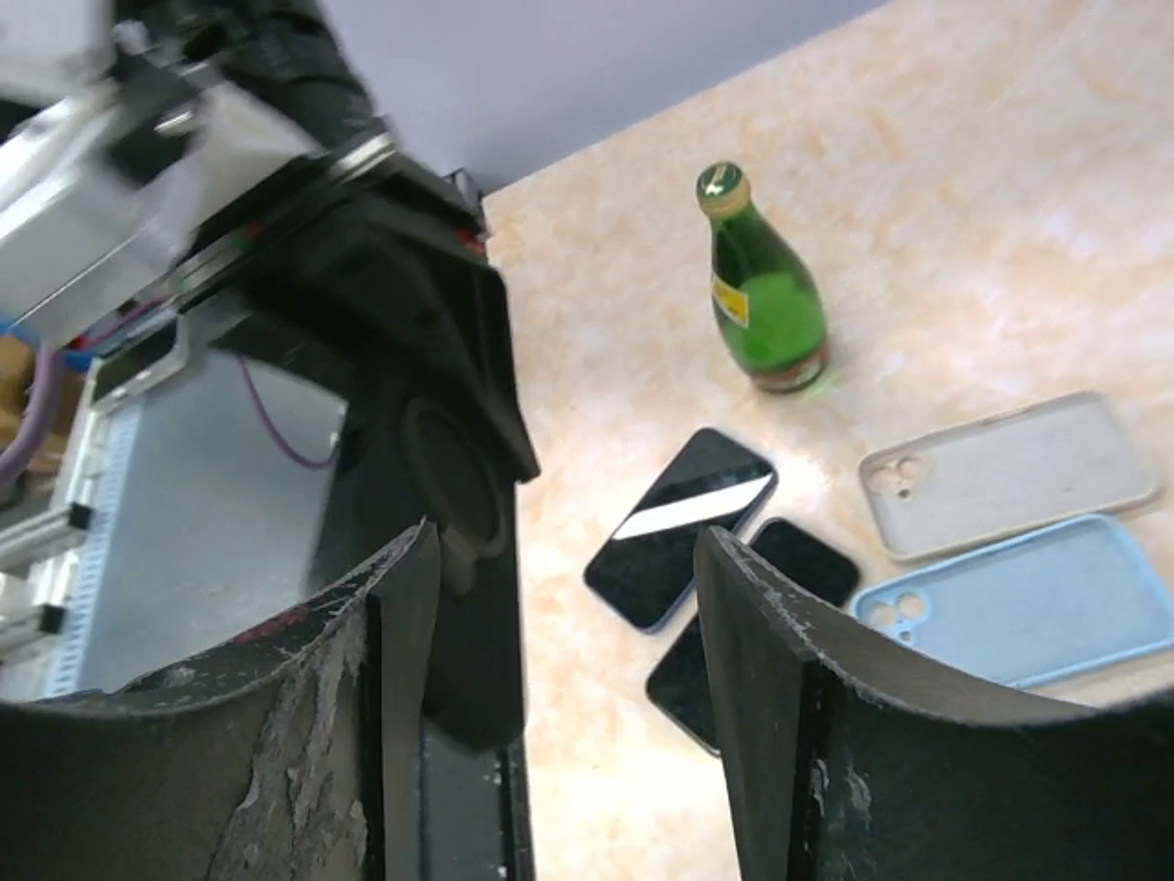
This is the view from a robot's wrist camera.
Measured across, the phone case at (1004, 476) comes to 74mm.
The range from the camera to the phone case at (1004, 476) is 432mm.
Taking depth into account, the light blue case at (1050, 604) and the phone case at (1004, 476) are 80mm apart.
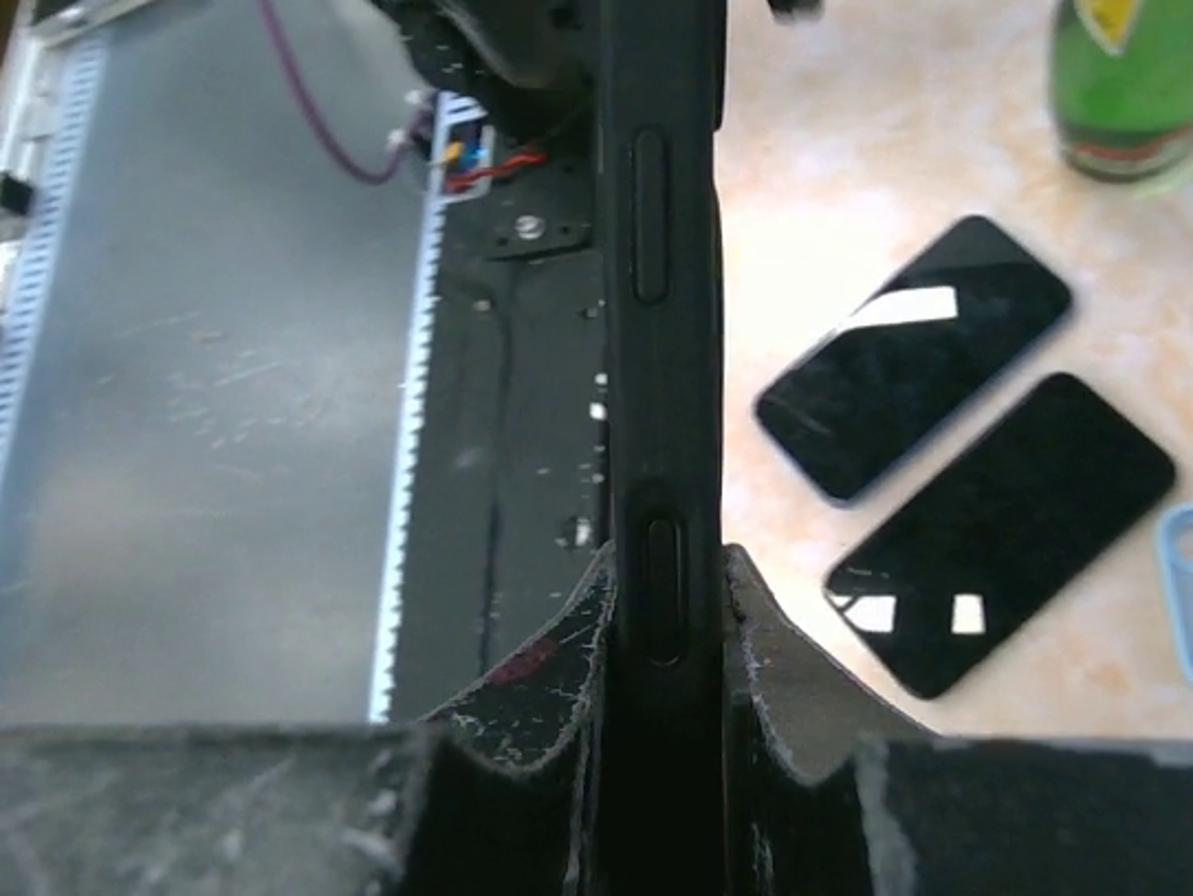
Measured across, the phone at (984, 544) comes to 68mm.
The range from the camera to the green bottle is 299mm.
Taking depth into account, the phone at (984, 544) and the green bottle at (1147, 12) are 209mm apart.
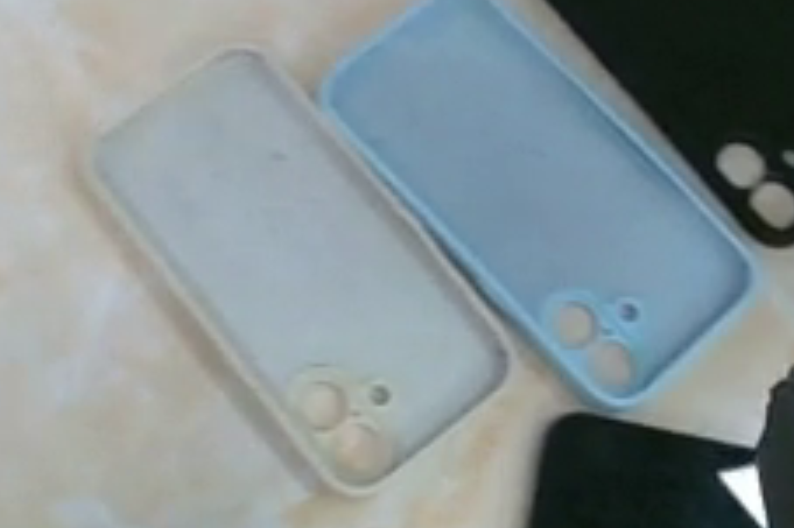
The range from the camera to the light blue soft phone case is 462mm.
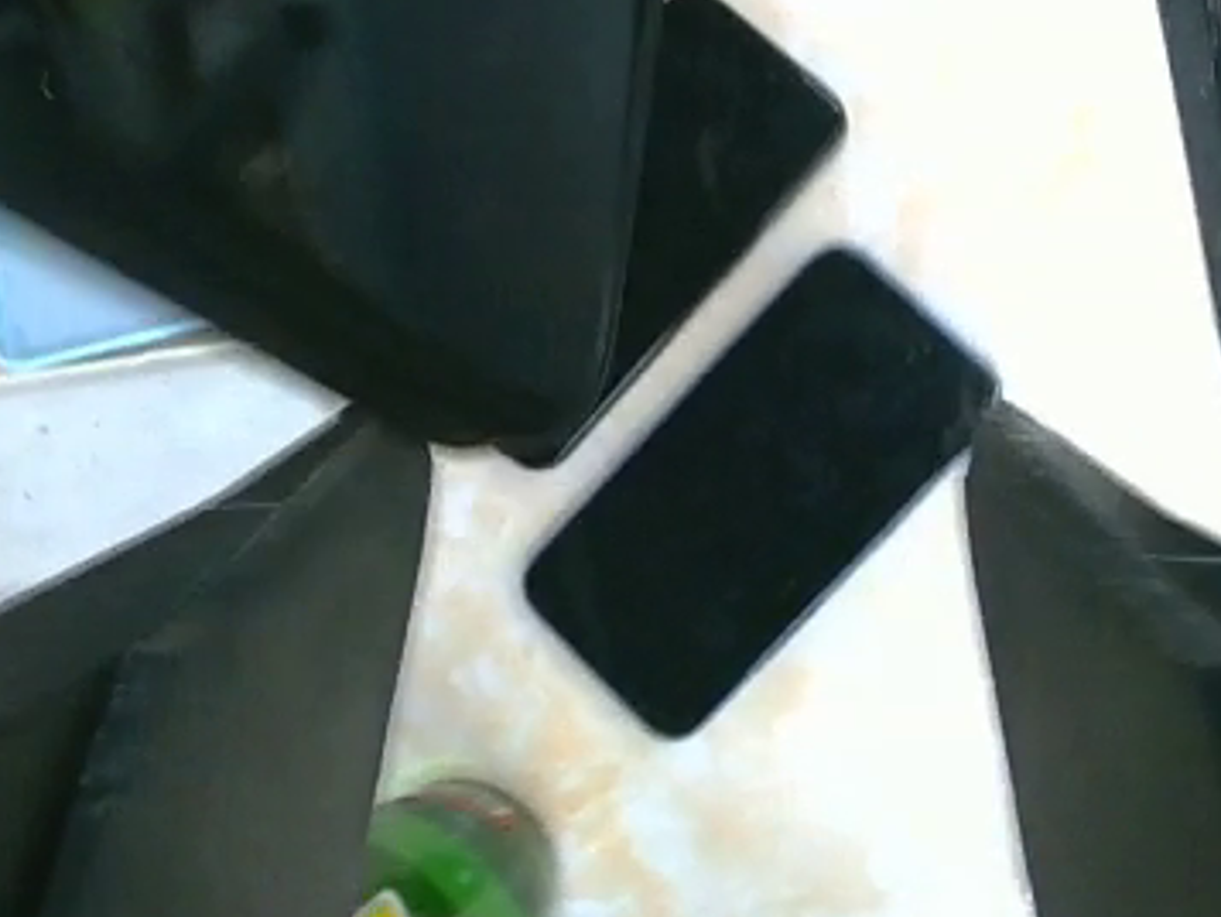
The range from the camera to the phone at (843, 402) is 391mm.
